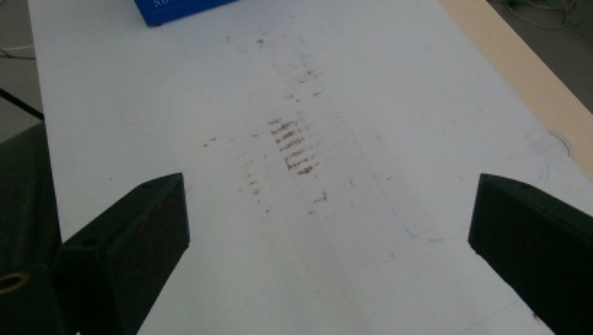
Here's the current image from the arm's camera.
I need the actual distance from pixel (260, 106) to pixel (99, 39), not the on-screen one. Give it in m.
About 0.228 m.
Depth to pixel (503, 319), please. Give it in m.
About 0.273 m.
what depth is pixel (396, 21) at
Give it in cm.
About 40.9 cm.
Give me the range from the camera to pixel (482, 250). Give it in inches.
About 3.6 in.
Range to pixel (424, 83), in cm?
About 37.1 cm.
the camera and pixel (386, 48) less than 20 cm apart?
No.
